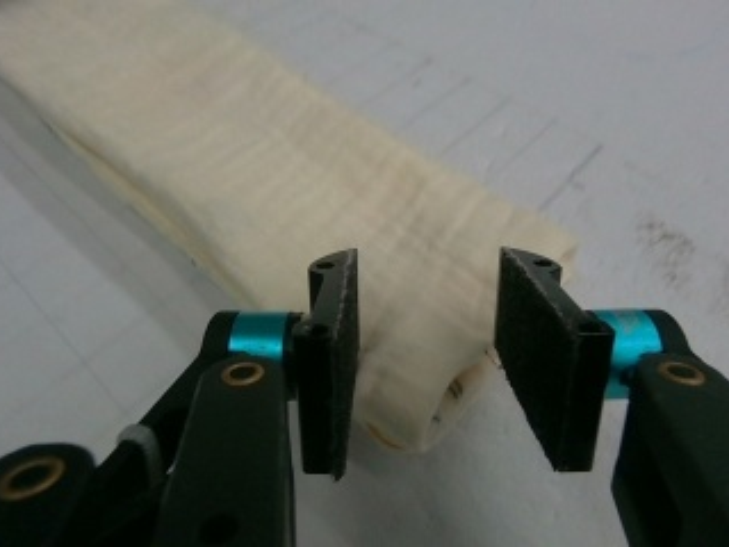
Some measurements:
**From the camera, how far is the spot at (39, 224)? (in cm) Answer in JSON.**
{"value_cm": 15.5}

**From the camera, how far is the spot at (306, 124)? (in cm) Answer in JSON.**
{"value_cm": 17.2}

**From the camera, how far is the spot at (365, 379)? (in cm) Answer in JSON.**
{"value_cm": 10.1}

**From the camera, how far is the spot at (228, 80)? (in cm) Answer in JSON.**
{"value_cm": 18.4}

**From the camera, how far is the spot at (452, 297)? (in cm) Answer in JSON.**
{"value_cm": 11.5}

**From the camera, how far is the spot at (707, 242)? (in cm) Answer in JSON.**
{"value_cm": 14.8}

